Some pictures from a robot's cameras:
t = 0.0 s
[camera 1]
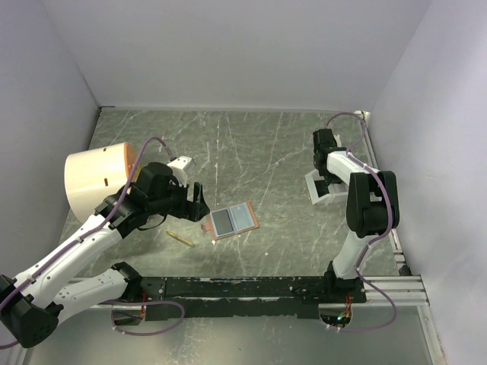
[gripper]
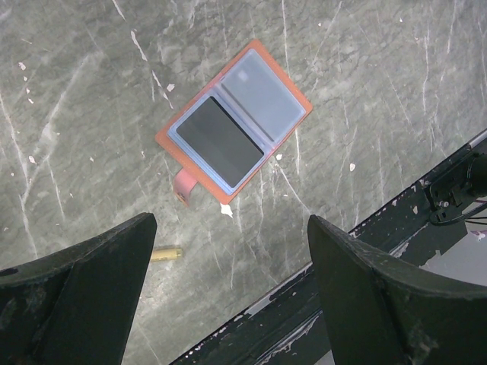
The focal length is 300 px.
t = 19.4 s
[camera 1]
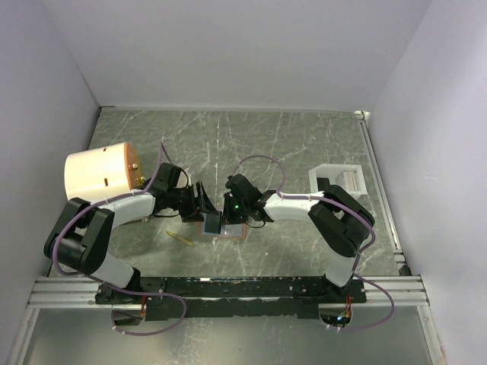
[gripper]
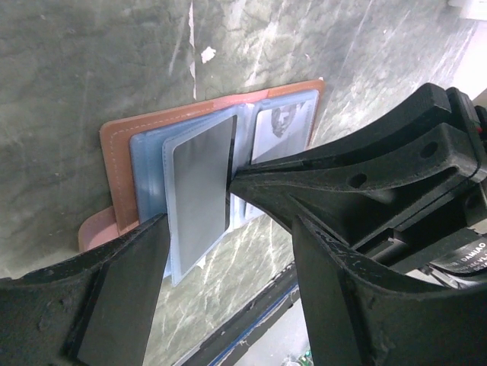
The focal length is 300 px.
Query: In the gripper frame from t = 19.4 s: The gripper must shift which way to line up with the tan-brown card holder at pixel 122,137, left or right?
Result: Easy: left.
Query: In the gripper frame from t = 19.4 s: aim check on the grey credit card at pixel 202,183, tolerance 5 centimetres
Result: Yes
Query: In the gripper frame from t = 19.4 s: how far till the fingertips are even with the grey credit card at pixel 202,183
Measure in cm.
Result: Approximately 2.6 centimetres.
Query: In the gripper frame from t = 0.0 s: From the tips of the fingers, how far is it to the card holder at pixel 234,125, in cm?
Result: About 18.7 centimetres from the card holder at pixel 234,125.
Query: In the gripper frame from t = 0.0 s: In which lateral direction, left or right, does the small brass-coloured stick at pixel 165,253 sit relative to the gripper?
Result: Left, no doubt.
